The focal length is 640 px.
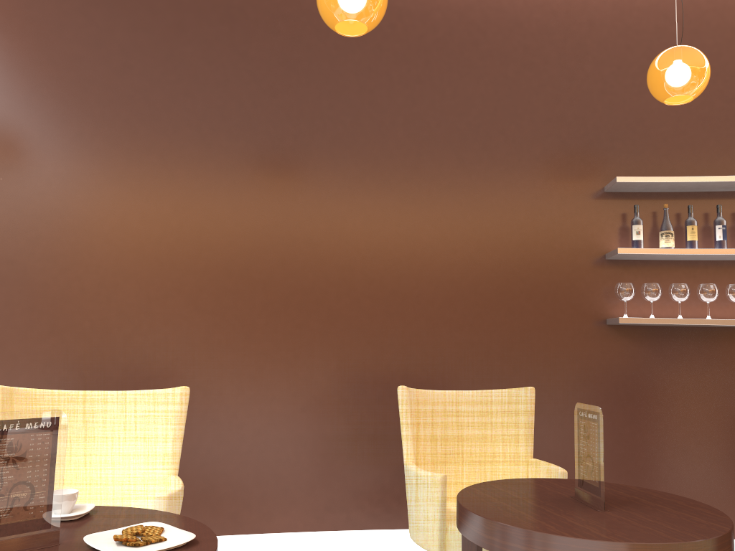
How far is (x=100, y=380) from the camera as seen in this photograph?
353 cm

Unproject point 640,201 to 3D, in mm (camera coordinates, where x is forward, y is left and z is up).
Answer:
(4136, -1775, 483)

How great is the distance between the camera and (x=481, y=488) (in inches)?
93.3

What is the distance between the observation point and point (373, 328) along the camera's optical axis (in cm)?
396

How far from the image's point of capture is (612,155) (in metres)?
4.19

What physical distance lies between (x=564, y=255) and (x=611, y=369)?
0.78 meters

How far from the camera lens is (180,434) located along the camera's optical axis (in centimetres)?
253

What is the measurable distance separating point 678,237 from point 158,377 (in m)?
3.32

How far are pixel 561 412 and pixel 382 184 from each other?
1.83 metres

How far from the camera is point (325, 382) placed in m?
3.87

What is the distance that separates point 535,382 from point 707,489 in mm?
1203

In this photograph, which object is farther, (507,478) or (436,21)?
(436,21)

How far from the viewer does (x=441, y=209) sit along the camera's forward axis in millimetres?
4111

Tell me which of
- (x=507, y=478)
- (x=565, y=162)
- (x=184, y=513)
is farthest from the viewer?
(x=565, y=162)

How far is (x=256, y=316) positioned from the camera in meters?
3.81

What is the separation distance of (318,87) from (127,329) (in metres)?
1.89

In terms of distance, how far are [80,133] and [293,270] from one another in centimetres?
144

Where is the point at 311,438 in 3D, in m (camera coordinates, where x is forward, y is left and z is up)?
(3.82, 0.33, -0.98)

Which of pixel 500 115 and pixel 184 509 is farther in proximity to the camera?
pixel 500 115

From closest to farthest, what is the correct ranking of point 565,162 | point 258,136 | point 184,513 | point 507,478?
point 507,478 < point 184,513 < point 258,136 < point 565,162

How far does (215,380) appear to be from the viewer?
3.71 m

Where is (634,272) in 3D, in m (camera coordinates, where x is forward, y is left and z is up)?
(4.09, -1.71, 0.02)
